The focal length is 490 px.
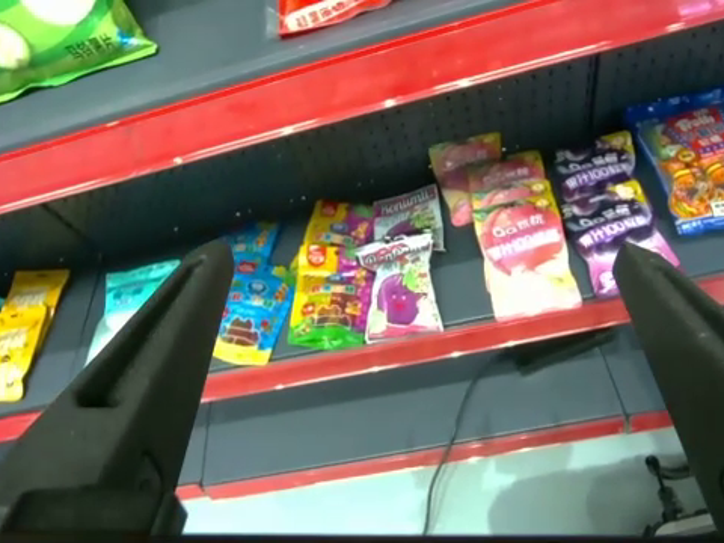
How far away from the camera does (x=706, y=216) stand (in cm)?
59.1

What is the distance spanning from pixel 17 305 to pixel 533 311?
2.637ft

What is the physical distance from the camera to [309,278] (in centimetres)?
72.3

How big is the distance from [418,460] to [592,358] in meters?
0.390

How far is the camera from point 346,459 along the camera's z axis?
3.128ft

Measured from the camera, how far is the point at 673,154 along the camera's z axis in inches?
25.40

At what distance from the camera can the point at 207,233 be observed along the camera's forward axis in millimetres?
840

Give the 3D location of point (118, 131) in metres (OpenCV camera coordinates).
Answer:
(-0.172, -0.099, 0.361)

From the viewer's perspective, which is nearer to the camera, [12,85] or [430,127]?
[12,85]

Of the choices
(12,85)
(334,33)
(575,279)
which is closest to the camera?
(334,33)

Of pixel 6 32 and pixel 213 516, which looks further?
pixel 213 516

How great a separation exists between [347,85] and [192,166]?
49.1 centimetres

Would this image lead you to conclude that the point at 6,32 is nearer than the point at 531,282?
Yes

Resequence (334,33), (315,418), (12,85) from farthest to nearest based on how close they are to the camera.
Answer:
(315,418), (12,85), (334,33)

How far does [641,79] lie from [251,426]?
0.936m

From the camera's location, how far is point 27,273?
865 millimetres

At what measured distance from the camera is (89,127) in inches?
14.41

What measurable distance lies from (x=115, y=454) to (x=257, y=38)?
1.154ft

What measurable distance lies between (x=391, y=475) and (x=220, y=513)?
366mm

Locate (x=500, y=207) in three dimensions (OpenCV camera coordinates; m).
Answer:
(0.190, -0.087, 0.672)

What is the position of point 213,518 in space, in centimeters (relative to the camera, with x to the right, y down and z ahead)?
(-30.6, 51.2, 103.0)

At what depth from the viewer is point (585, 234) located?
25.30 inches

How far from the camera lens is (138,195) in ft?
2.607
